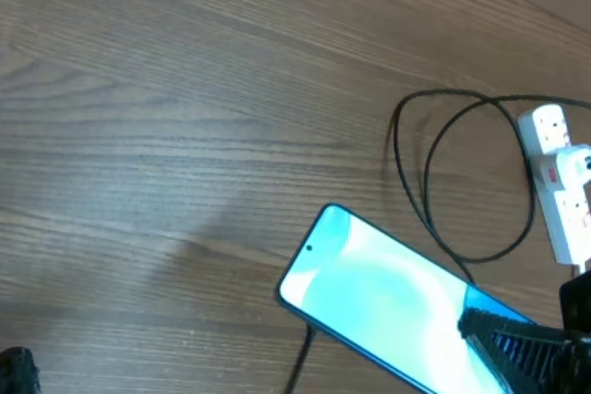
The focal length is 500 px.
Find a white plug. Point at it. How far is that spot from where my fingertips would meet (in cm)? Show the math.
Where the fingertips would meet: at (274, 375), depth ≈ 9.5 cm
White plug: at (561, 159), depth ≈ 58.8 cm
Ahead = object depth − fingertip depth = 58.8 − 9.5 = 49.3 cm
Right of the fingertips ≈ 33.7 cm
Down from the fingertips ≈ -8.1 cm
Total distance = √(ahead² + right² + down²) = √(49.3² + 33.7² + (-8.1)²) = 60.3 cm
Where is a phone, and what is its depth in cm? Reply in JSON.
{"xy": [367, 290], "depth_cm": 28.9}
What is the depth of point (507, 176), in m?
0.622
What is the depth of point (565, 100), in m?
0.667
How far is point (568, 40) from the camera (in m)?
0.692
